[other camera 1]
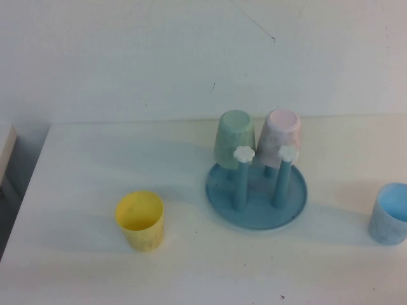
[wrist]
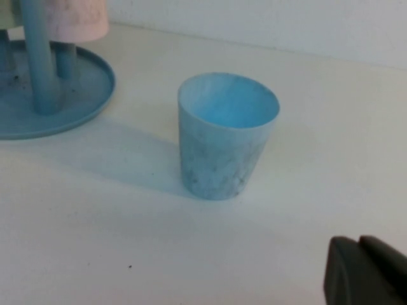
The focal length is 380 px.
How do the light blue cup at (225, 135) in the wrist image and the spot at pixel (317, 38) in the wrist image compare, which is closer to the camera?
The light blue cup at (225, 135) in the wrist image.
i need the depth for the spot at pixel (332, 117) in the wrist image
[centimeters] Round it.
About 46 centimetres.
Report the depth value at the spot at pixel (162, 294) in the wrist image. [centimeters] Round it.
About 26 centimetres.
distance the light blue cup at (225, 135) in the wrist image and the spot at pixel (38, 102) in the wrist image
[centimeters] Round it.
About 21 centimetres.
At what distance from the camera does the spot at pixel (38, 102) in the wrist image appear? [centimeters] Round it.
About 38 centimetres.
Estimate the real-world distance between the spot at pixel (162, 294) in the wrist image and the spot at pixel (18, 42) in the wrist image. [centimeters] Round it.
About 36 centimetres.
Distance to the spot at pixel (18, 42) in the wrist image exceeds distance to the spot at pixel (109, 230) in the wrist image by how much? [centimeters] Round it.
About 16 centimetres.
